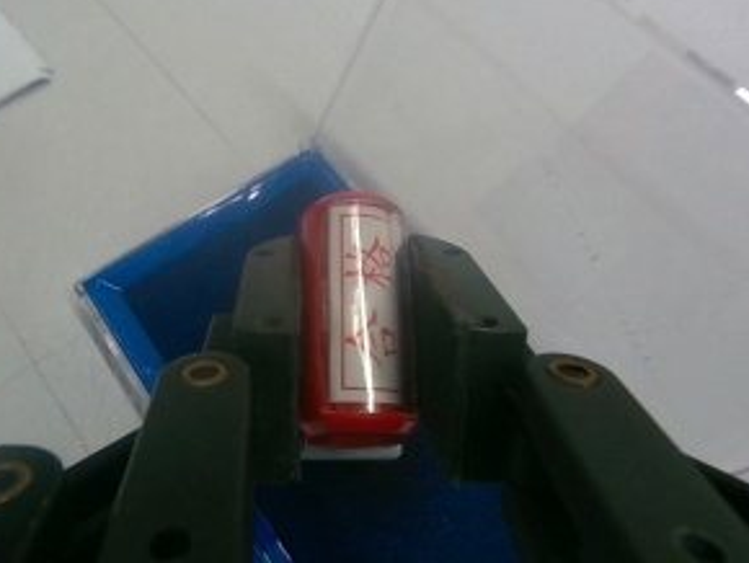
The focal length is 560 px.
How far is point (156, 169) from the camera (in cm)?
19.6
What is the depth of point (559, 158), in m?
0.203
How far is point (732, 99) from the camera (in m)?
0.219
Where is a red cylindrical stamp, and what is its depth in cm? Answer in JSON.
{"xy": [355, 414], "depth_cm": 8.6}
